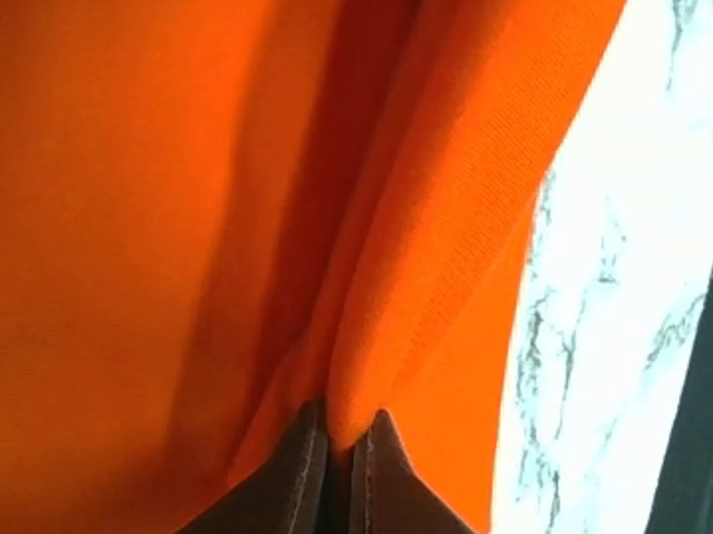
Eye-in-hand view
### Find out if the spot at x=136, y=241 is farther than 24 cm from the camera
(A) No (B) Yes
A

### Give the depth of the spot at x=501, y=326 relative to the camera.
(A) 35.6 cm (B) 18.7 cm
B

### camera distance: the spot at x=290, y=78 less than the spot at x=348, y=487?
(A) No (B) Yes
A

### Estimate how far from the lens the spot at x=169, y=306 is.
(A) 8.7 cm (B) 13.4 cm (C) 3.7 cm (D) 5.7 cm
B

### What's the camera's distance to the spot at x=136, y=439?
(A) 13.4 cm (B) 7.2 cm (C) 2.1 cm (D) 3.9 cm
A

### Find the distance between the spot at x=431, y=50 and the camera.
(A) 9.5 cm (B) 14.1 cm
B

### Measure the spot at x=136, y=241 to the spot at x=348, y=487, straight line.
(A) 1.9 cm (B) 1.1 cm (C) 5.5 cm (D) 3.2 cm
C

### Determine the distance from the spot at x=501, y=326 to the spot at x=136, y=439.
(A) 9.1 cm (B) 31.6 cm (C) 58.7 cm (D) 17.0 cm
A

